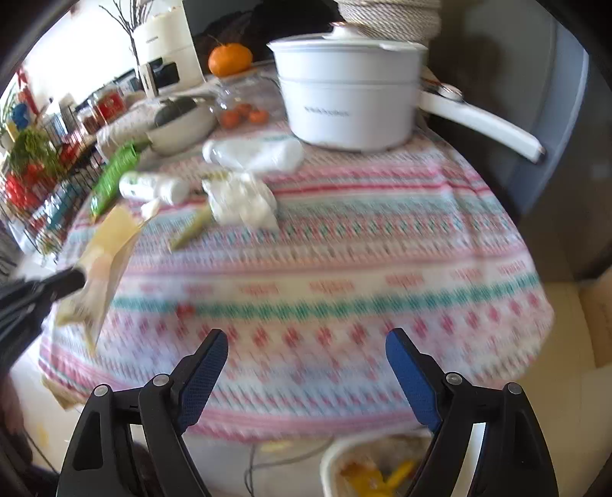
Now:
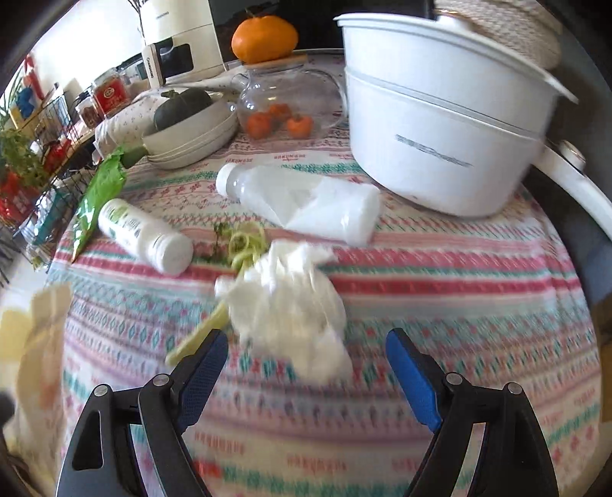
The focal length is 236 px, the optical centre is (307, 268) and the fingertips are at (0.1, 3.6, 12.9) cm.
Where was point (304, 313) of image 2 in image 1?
[247, 193]
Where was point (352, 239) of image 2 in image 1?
[282, 169]
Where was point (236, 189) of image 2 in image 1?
[216, 156]
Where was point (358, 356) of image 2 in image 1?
[283, 221]
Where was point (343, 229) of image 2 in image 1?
[275, 164]
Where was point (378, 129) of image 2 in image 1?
[299, 107]
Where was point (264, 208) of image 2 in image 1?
[233, 163]
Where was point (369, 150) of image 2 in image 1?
[295, 122]
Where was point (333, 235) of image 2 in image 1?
[271, 168]
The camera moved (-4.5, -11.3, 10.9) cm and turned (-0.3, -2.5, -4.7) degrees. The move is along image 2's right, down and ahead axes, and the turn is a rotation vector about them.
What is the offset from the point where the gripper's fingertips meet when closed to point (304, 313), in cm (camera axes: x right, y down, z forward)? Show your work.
Same point in image 1: (247, 193)
Lens distortion: too large to triangulate
Depth ~ 12.6 cm
Right of the camera = (x - centre x) * depth / focal length = (304 - 307) * 12.6 / 236 = -0.2 cm
Down from the camera = (y - centre y) * depth / focal length = (313 - 268) * 12.6 / 236 = 2.4 cm
Offset = (right, down, depth) - fingertips = (-0.2, 2.4, 12.6) - (0.1, 3.6, 12.9) = (-0.3, -1.2, -0.3) cm
If I closed now, would that point be between the fingertips? maybe
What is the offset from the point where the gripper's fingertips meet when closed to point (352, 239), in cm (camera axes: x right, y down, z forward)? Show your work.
Same point in image 1: (282, 169)
Lens distortion: too large to triangulate
Depth ~ 18.2 cm
Right of the camera = (x - centre x) * depth / focal length = (352 - 307) * 18.2 / 236 = 3.5 cm
Down from the camera = (y - centre y) * depth / focal length = (239 - 268) * 18.2 / 236 = -2.2 cm
Offset = (right, down, depth) - fingertips = (3.5, -2.2, 18.2) - (0.1, 3.6, 12.9) = (3.4, -5.8, 5.3) cm
If I closed now, would that point be between the fingertips? no
